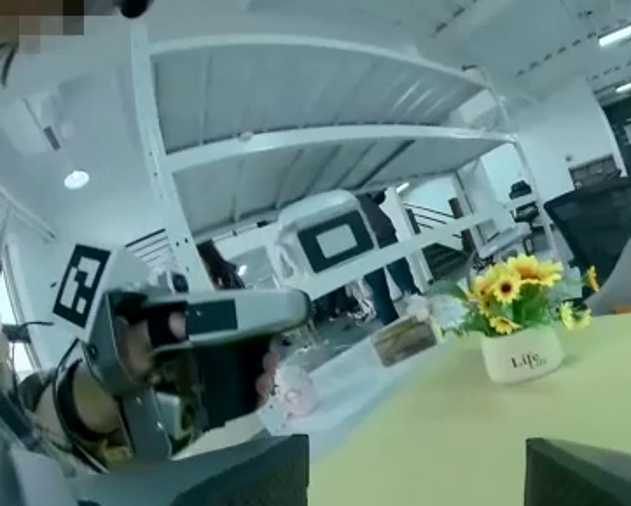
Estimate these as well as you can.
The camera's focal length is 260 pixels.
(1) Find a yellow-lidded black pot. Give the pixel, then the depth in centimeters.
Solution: The camera can't see the yellow-lidded black pot from here.
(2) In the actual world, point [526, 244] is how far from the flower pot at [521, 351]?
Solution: 159cm
